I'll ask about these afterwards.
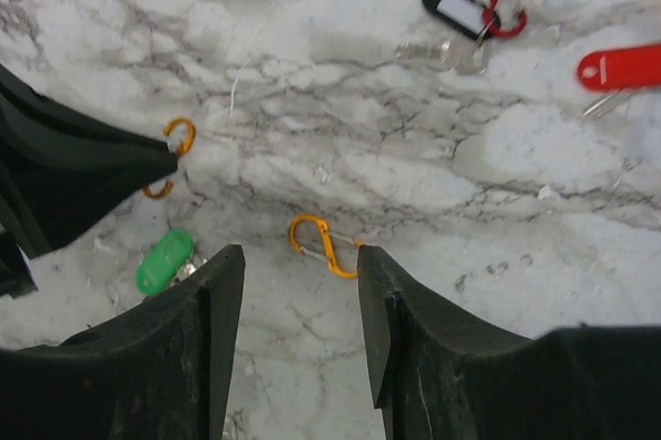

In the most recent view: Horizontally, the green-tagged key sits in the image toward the left.
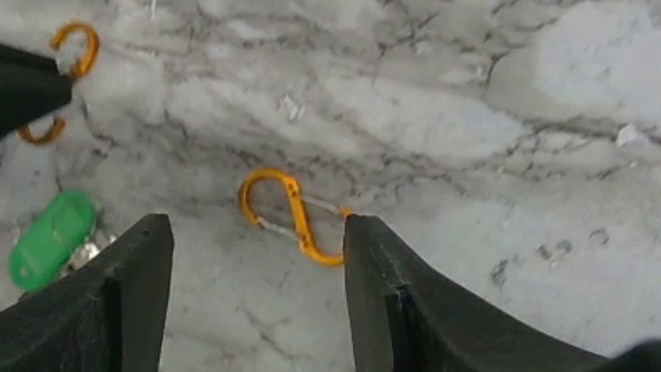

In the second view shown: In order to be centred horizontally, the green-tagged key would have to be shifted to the right.
